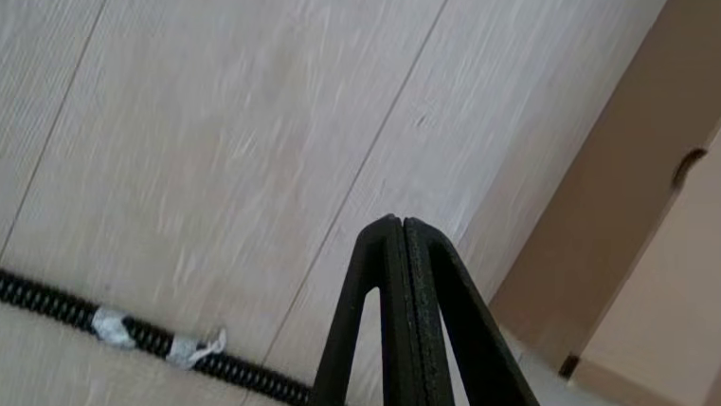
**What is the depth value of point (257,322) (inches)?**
about 18.4 in

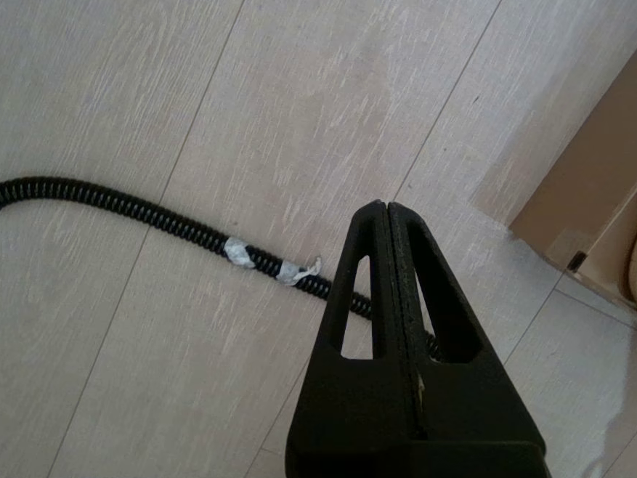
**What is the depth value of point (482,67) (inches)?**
about 16.9 in

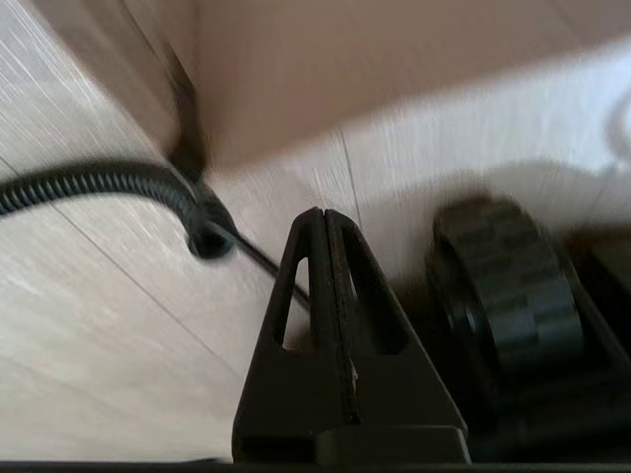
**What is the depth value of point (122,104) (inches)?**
about 10.3 in

